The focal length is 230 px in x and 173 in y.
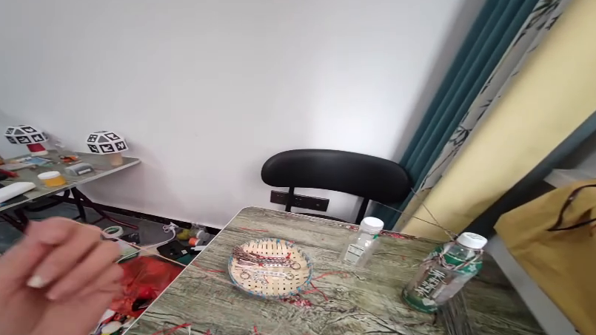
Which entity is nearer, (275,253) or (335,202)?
(275,253)

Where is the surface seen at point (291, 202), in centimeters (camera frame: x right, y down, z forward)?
(-2.8, 21.5, 105.3)

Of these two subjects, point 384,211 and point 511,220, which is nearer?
point 511,220

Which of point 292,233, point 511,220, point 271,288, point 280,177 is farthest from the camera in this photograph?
point 280,177

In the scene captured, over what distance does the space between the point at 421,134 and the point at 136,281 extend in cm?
134.7

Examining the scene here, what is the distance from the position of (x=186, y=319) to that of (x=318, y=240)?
0.381 metres

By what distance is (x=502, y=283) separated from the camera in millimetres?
557

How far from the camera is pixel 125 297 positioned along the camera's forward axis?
0.774 metres

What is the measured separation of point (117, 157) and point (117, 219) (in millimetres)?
690

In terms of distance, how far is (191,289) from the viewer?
1.329ft

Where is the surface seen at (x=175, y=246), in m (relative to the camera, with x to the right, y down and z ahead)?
(-0.672, 0.568, 1.132)

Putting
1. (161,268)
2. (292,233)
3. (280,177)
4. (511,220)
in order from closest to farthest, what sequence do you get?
1. (511,220)
2. (292,233)
3. (280,177)
4. (161,268)

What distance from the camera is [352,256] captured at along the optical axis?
513 mm

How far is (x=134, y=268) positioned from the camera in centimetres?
93.7

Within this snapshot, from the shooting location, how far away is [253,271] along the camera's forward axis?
18.44 inches

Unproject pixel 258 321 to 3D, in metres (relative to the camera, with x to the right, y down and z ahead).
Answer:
(-0.068, 0.366, 0.358)

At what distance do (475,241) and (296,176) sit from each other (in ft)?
1.867

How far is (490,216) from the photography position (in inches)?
24.78

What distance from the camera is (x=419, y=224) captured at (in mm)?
686

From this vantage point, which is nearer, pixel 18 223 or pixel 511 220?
pixel 511 220

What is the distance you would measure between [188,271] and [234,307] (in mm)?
151

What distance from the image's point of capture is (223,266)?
0.485 m

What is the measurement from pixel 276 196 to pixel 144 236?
97.7 centimetres
